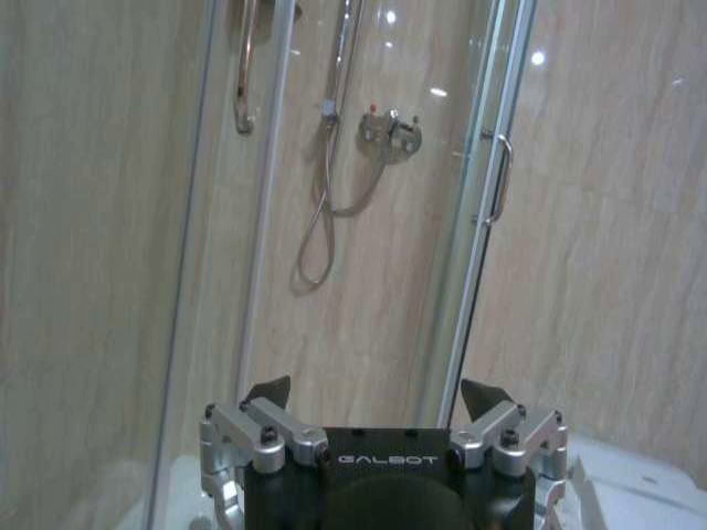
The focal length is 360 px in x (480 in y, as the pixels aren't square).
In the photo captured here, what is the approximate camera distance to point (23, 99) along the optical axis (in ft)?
1.66

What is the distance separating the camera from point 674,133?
3.796ft

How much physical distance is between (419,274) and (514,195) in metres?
0.37

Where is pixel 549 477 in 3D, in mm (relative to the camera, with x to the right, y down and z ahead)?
(81, 67, 153)

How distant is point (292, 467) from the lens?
0.469 ft

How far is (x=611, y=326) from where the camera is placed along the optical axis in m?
1.22

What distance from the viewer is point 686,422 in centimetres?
122.4

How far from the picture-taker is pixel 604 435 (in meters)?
1.24

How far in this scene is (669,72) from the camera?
1.14 metres

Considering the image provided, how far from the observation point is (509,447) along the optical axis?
0.14m

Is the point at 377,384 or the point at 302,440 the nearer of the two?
the point at 302,440

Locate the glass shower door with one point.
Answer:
(476, 222)

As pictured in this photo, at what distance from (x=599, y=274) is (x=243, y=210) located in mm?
1209

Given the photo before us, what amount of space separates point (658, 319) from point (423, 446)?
1452 millimetres

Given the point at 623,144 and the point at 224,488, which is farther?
the point at 623,144

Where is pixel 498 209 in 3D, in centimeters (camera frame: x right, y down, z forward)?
(31.4, -9.9, 81.0)

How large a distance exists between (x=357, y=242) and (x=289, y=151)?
0.33 metres

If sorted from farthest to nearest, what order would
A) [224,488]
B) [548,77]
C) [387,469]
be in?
[548,77] > [224,488] > [387,469]
